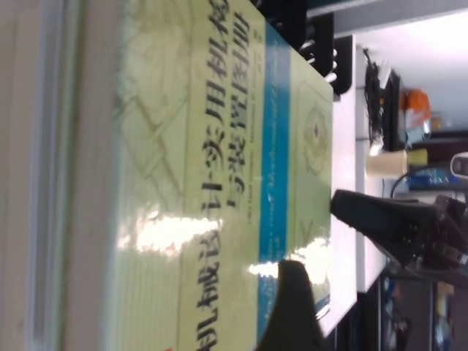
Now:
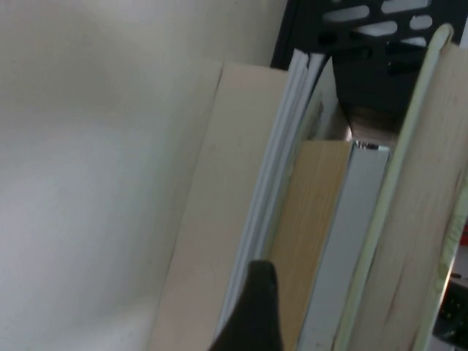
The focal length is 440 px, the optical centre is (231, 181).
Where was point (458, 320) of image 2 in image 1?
[411, 237]
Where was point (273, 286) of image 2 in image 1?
on the gripper
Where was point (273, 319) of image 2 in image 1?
on the gripper
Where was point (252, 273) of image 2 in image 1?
on the gripper
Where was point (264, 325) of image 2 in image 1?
on the gripper
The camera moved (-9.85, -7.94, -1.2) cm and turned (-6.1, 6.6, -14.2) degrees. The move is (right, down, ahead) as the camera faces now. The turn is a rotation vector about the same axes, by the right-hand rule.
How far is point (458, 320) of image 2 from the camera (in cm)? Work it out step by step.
Match in image 1: (411, 237)
Lens distortion: small
With the camera's turn undone = (411, 237) rotated by (6.1, -6.6, 14.2) degrees = (341, 223)
Disparity in x = 341 - 458 = -117 px
Pixels from centre = 341 - 231 = 110 px
Depth = (focal length * move right - pixels from centre * move ahead) / disparity = (440 * (-9.85) - 110 * (-1.2)) / (-117) = (-4334 - (-132)) / (-117) = -4202 / (-117) = 35.9 cm
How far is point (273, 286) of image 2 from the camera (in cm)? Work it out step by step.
Match in image 1: it moves with the camera, so can't triangulate
Depth by eye: about 9.5 cm
